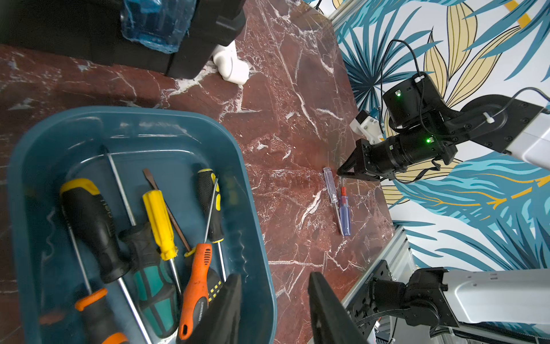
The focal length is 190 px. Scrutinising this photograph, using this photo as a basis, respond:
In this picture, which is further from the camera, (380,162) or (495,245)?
(495,245)

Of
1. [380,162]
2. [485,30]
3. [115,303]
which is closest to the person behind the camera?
[115,303]

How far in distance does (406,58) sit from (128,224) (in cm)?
77.0

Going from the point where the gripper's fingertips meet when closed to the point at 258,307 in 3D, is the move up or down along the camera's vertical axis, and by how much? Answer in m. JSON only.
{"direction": "down", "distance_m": 0.092}

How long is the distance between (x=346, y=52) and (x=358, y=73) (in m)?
0.09

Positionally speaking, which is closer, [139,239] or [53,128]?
[53,128]

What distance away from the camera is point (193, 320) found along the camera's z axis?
17.4 centimetres

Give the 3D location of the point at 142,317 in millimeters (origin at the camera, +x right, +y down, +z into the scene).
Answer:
(-123, 127, 179)

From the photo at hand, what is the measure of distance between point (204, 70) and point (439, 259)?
0.81 m

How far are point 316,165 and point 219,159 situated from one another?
0.24m

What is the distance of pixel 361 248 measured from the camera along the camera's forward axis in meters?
0.47

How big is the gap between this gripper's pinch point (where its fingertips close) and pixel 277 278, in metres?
0.22

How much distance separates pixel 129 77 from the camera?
8.89 inches

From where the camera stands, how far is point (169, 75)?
9.76 inches

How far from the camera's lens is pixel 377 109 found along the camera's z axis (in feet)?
2.19

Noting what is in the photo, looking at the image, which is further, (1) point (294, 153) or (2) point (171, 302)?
(1) point (294, 153)

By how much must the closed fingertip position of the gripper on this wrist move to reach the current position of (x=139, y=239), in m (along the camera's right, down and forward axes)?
(-0.124, 0.008, 0.081)

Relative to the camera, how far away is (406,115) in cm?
31.6

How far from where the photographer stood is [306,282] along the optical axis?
12.91 inches

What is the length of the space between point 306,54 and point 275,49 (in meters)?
0.12

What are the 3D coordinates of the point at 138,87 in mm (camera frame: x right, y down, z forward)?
(-162, -93, 228)

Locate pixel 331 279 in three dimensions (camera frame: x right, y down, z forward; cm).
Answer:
(10.8, 19.4, 36.9)

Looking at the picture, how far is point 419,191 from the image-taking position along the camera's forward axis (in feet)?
2.01

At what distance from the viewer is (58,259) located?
0.490 ft

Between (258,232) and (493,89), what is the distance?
26.03 inches

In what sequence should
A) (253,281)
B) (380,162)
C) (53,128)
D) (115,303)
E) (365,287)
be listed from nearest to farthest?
(53,128)
(115,303)
(253,281)
(380,162)
(365,287)

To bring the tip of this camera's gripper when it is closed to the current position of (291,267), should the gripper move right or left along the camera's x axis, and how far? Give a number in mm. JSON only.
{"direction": "right", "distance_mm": 28}
